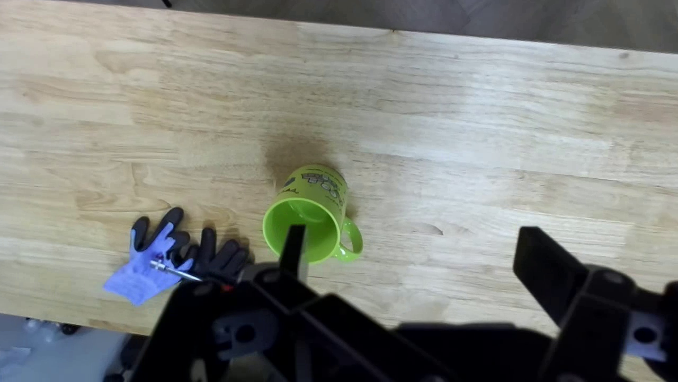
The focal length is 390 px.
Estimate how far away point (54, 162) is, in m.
0.530
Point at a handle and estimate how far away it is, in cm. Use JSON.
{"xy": [347, 255], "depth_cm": 45.1}
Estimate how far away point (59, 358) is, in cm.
147.8
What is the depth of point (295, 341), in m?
0.098
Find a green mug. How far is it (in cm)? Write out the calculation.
Location: (302, 210)
Endpoints: (308, 165), (314, 263)
Apparent size = sqrt((314 - 308)^2 + (263 - 165)^2) = 98 px
Actual size ≈ 11.6 cm
Distance = focal length * actual size / apparent size = 390 * 11.6 / 98 = 46.2 cm
